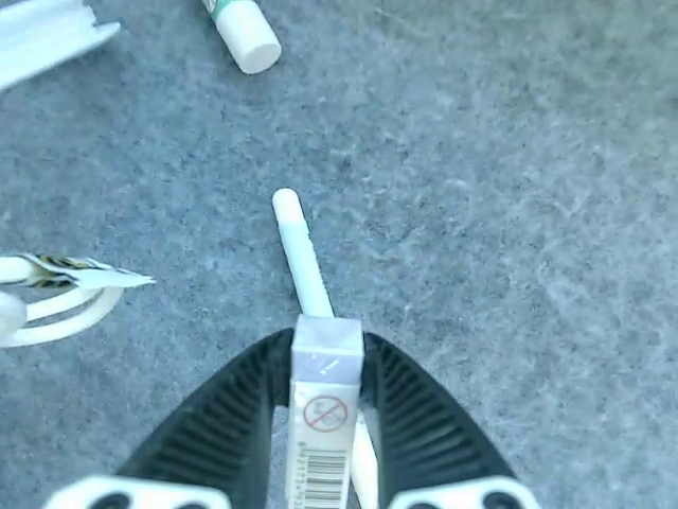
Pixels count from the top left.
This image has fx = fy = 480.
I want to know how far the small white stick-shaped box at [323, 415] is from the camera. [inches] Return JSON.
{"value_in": 4.5}
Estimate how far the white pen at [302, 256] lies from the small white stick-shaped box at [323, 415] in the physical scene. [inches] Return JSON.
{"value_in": 3.5}
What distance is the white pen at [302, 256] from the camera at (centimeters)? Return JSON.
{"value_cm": 19.5}
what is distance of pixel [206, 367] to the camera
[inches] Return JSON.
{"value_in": 8.2}
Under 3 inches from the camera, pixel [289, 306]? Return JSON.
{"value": false}
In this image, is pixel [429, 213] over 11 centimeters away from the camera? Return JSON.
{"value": true}
